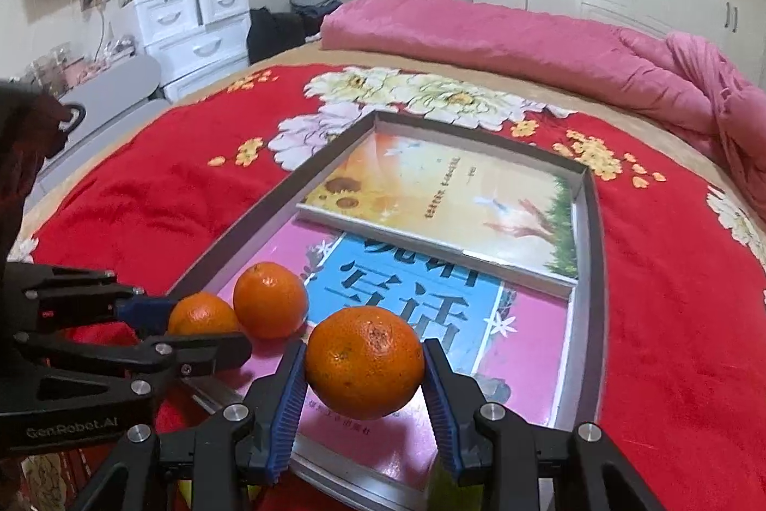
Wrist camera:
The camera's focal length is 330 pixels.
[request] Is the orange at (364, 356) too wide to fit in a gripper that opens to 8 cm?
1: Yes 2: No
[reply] 2
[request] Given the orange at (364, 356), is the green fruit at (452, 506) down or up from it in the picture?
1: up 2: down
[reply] 2
